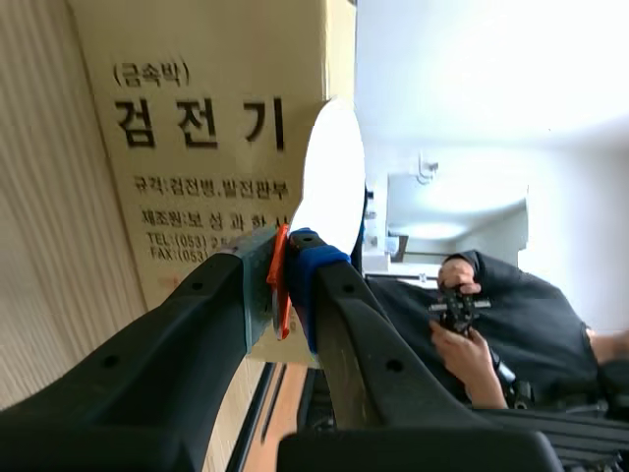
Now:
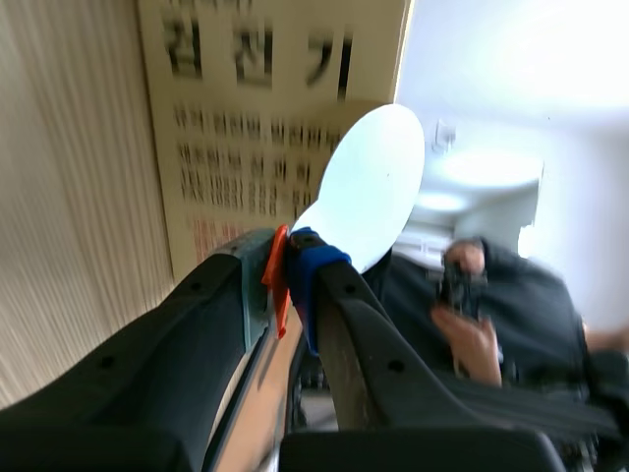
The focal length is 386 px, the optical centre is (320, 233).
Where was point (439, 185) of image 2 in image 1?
[429, 214]
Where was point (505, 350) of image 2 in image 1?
[515, 369]
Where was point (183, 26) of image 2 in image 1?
[132, 103]
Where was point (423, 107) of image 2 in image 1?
[402, 142]
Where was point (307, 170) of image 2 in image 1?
[261, 219]
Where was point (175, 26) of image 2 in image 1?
[126, 104]
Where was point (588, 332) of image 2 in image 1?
[594, 342]
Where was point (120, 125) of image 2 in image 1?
[83, 198]
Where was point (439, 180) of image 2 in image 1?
[428, 209]
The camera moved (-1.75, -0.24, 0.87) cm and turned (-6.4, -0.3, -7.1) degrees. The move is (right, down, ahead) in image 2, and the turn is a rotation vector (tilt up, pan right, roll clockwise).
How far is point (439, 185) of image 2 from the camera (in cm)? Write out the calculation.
In image 1: (429, 214)
Lens distortion: small
Without the rotation = (429, 214) rotated by (6.4, 0.3, 7.1) degrees = (436, 184)
Parallax in x = 436 - 439 = -3 px, too small to triangulate
Depth: about 293.7 cm
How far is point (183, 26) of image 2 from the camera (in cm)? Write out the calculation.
In image 1: (132, 103)
Lens distortion: small
Without the rotation = (132, 103) rotated by (6.4, 0.3, 7.1) degrees = (146, 30)
Parallax in x = 146 - 183 = -37 px
Pixels from centre = 146 - 320 = -174 px
Depth = (focal length * move right - pixels from centre * move ahead) / parallax = (386 * (-1.75) - (-174) * 0.87) / (-37) = (-675.5 - (-151.38)) / (-37) = -524.12 / (-37) = 14.2 cm
